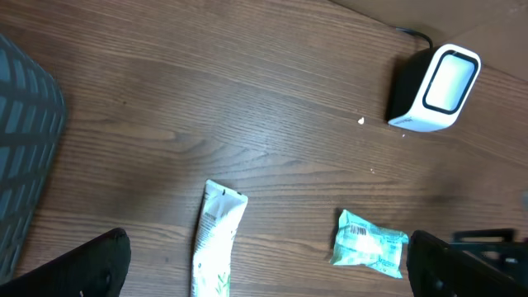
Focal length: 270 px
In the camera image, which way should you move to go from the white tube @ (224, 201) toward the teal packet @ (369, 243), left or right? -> right
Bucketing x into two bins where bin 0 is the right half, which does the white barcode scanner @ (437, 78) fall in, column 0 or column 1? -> column 0
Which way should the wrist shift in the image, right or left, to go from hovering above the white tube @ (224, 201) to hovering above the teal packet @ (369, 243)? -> right
